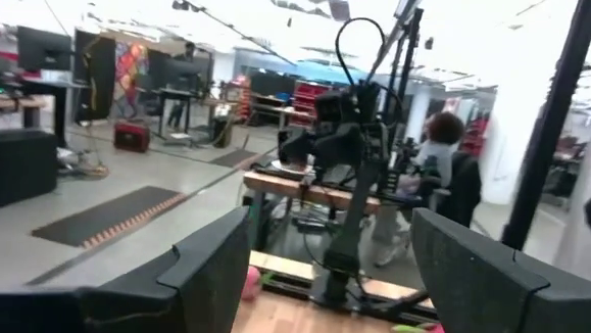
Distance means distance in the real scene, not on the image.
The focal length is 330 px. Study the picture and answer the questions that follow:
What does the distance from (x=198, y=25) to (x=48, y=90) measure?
2.49m

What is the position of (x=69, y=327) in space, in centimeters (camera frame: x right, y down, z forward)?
(-2.4, 1.7, 3.6)

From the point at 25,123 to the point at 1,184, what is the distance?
928 millimetres

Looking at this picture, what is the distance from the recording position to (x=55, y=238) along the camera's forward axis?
2552 millimetres

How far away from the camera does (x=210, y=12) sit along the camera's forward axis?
5342mm

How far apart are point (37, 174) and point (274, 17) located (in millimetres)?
3851

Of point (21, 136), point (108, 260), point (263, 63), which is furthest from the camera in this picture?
point (263, 63)

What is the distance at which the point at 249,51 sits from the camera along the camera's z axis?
546.3 cm

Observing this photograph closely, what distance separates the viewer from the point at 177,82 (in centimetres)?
540.4

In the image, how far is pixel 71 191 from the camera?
3.44 m

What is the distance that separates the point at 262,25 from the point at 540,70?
13.550 ft

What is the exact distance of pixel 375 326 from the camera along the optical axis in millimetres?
769

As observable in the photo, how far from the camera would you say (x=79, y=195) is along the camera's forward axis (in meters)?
3.39

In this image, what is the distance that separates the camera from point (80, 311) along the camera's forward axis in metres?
0.04

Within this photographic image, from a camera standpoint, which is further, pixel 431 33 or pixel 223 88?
pixel 223 88

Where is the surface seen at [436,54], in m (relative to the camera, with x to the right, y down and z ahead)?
(2.130, -1.690, 4.889)

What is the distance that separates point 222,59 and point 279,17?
116.1 centimetres

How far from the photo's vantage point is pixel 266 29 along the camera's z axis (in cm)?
535.1

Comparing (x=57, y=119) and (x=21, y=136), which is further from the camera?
(x=57, y=119)

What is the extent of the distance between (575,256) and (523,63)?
3.04m

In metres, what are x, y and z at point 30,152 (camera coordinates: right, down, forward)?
(-2.380, -0.124, 3.030)

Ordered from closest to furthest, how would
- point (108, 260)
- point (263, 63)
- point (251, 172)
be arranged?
point (251, 172) → point (108, 260) → point (263, 63)
